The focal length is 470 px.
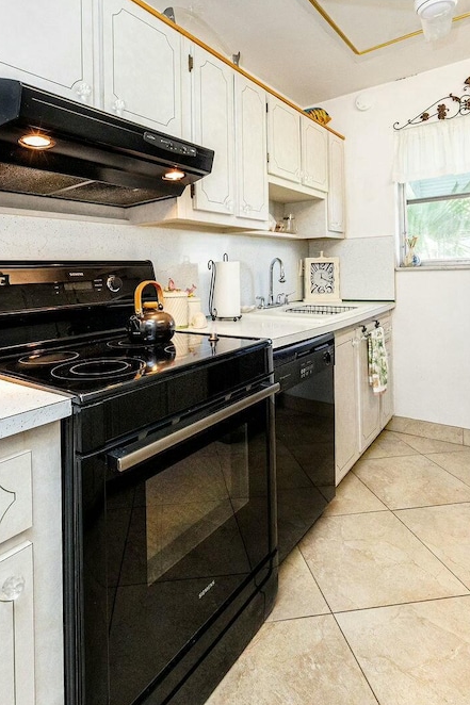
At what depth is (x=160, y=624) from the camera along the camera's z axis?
3.61ft

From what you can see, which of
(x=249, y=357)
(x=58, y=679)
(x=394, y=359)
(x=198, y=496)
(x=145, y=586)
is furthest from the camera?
(x=394, y=359)

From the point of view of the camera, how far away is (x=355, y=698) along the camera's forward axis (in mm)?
1311

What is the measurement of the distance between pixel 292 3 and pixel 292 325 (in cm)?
153

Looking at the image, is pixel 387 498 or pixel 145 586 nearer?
pixel 145 586

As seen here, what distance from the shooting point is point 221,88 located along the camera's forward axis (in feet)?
7.15

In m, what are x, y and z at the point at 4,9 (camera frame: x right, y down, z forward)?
(-0.60, -0.89, 1.28)

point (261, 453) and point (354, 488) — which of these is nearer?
point (261, 453)

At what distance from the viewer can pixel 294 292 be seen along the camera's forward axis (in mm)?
3684

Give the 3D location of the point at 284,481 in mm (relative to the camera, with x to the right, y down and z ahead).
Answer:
(185, 501, 1798)

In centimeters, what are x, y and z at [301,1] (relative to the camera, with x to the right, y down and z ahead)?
(30, -163, 238)

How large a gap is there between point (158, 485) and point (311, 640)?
889 millimetres

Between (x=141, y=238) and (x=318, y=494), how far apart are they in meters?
1.43

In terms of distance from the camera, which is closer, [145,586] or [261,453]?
[145,586]

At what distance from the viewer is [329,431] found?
223 cm

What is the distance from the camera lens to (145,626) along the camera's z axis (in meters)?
1.05

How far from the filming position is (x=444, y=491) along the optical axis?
8.70 ft

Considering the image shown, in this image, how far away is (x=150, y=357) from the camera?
1.36m

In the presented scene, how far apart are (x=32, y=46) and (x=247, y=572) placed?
1.67 m

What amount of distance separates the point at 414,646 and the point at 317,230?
103 inches

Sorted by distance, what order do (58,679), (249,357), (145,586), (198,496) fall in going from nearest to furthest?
1. (58,679)
2. (145,586)
3. (198,496)
4. (249,357)

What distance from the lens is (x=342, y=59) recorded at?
3.05 m

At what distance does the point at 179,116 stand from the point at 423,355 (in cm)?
245
